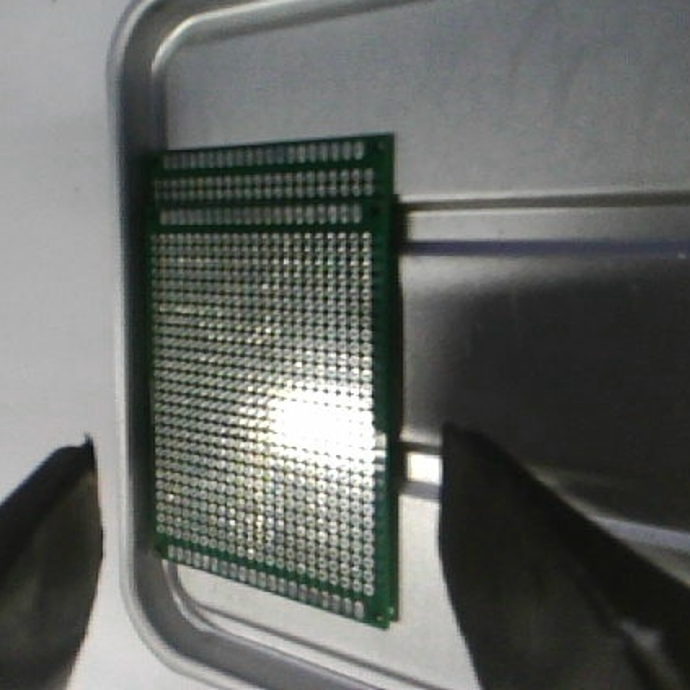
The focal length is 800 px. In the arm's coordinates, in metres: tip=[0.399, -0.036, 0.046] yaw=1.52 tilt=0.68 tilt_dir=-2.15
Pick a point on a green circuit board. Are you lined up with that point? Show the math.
Green circuit board: pixel (269, 237)
Going straight down, the gripper lands at: (393, 444)
Offset right in the picture ≈ -0.026 m
Offset up in the picture ≈ 0.039 m
Picture right, in the arm's axes = (cos(yaw), sin(yaw)) = (cos(1.52), sin(1.52)) = (0.051, 0.999)
Picture up, in the arm's axes = (-sin(yaw), cos(yaw)) = (-0.999, 0.051)
Move = offset right * picture right + offset up * picture up = -0.026 * (0.051, 0.999) + 0.039 * (-0.999, 0.051) = (-0.040, -0.024) m
Target = tip + move = (0.399, -0.036) + (-0.040, -0.024) = (0.359, -0.060) m
Distance to move = sqrt((-0.040)^2 + (-0.024)^2) = 0.047 m
Lined up (within 0.02 m)? 0.047 >= 0.02, so no
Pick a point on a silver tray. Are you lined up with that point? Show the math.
Silver tray: pixel (568, 69)
Going straight down, the gripper lands at: (393, 444)
Offset right in the picture ≈ 0.032 m
Offset up in the picture ≈ 0.063 m
Picture right, in the arm's axes = (cos(yaw), sin(yaw)) = (cos(1.52), sin(1.52)) = (0.051, 0.999)
Picture up, in the arm's axes = (-sin(yaw), cos(yaw)) = (-0.999, 0.051)
Move = offset right * picture right + offset up * picture up = 0.032 * (0.051, 0.999) + 0.063 * (-0.999, 0.051) = (-0.061, 0.035) m
Target = tip + move = (0.399, -0.036) + (-0.061, 0.035) = (0.338, -0.001) m
Distance to move = sqrt((-0.061)^2 + 0.035^2) = 0.070 m
Lined up (within 0.02 m)? 0.070 >= 0.02, so no
